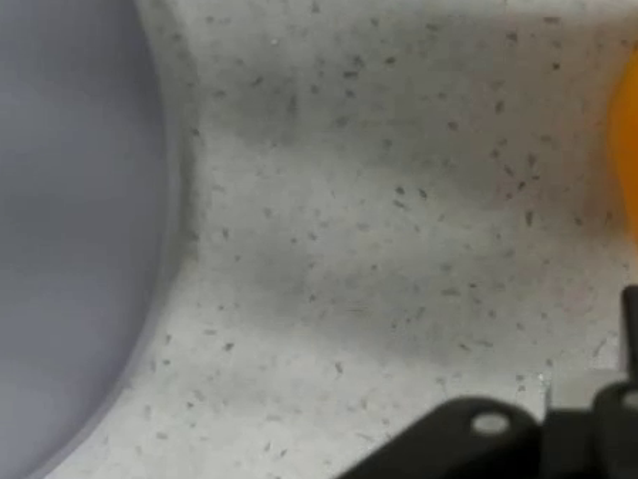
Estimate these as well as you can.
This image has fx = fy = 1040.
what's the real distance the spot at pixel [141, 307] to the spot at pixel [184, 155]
about 3.9cm
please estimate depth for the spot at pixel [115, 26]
about 23.7cm
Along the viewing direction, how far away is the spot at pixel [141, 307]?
about 26.6cm
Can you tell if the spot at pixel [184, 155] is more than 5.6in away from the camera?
yes
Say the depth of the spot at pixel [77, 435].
about 28.1cm
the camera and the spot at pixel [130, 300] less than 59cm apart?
yes
